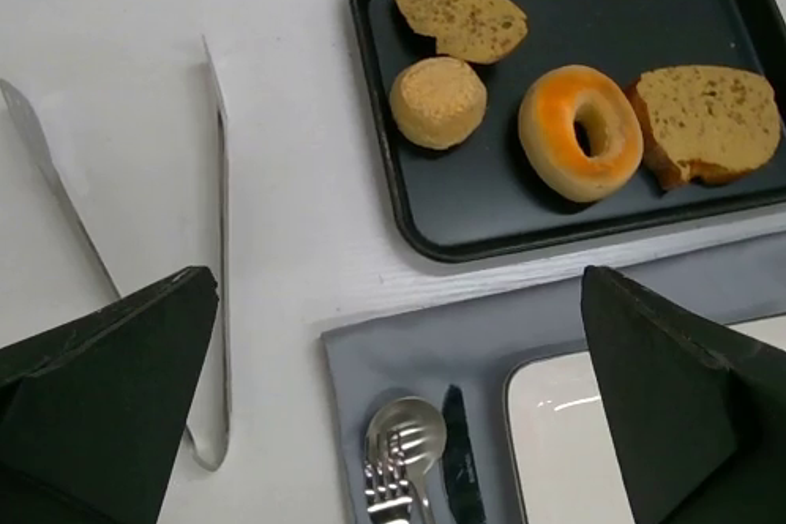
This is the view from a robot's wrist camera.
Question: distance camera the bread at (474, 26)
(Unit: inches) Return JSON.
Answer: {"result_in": 17.1}

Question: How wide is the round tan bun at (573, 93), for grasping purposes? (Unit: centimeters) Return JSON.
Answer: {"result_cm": 8.3}

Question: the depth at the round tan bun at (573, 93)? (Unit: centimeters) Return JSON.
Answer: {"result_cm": 42.4}

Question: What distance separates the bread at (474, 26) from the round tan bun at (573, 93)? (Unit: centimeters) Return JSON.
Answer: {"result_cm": 8.4}

